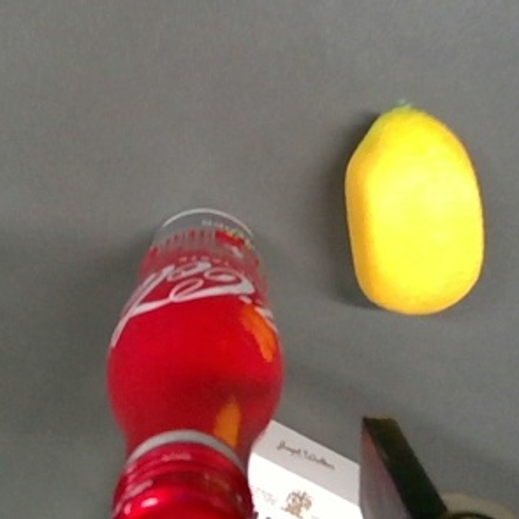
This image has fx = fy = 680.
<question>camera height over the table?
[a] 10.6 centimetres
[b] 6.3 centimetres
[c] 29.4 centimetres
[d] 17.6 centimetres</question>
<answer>[c] 29.4 centimetres</answer>
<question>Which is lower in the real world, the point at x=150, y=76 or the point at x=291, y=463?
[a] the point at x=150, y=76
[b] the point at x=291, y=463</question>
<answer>[a] the point at x=150, y=76</answer>
